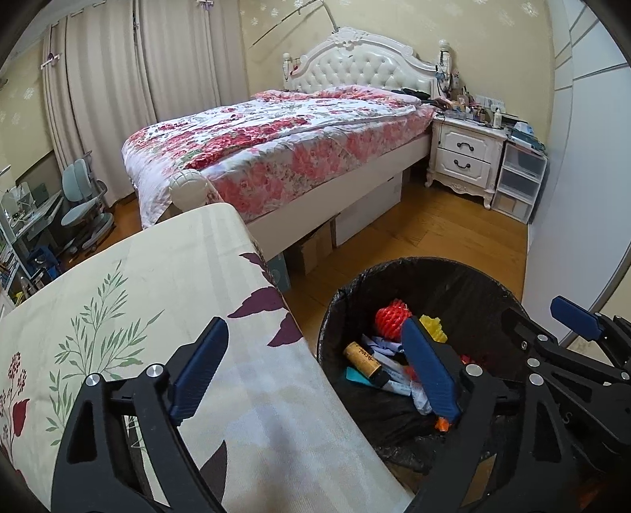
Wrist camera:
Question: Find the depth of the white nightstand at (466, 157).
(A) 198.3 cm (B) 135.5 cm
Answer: (B) 135.5 cm

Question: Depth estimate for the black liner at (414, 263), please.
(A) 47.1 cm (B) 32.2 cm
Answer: (B) 32.2 cm

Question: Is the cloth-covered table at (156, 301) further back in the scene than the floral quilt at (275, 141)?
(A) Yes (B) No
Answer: (B) No

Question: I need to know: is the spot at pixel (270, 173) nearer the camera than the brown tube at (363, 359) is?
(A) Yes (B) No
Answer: (B) No

